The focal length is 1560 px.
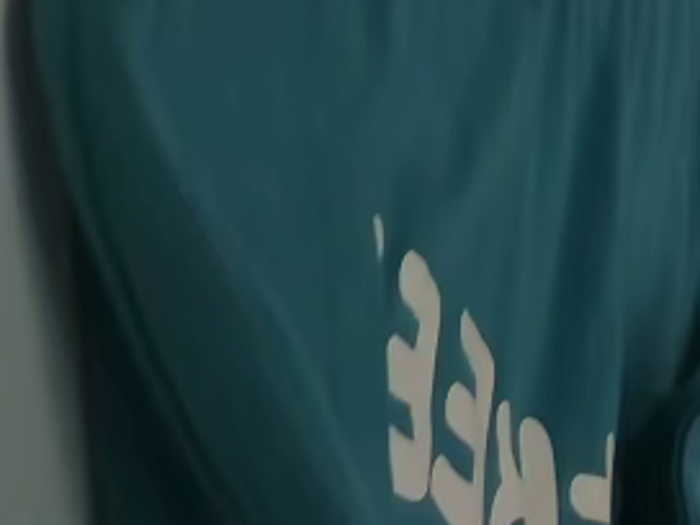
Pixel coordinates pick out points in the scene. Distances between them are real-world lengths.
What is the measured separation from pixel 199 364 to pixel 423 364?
138 millimetres

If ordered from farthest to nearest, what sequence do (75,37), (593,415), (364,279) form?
(593,415)
(364,279)
(75,37)

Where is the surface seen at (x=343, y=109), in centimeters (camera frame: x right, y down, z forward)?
(-0.1, -3.2, 32.8)

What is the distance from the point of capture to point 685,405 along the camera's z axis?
531mm

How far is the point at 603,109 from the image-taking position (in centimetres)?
51.5

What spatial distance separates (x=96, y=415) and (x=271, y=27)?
0.090m

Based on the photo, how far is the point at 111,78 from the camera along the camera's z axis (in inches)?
8.90

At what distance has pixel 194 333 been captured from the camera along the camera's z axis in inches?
9.27

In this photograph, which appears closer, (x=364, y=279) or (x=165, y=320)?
(x=165, y=320)

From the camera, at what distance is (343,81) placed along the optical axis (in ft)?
1.077

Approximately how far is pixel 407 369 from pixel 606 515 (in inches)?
4.76

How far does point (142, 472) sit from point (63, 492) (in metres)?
0.014

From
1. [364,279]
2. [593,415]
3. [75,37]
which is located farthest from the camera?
[593,415]

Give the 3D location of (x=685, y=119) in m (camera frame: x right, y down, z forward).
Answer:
(0.137, -0.058, 0.649)

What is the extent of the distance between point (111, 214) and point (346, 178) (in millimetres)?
102

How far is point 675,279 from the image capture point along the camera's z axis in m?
0.600

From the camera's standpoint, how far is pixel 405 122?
360 mm

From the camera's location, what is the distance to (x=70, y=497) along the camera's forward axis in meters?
0.237

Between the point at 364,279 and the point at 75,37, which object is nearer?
the point at 75,37

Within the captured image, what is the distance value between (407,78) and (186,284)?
0.468 ft

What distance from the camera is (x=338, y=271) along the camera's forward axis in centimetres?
31.9

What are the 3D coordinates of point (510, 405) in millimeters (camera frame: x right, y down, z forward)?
(44, 39, 425)
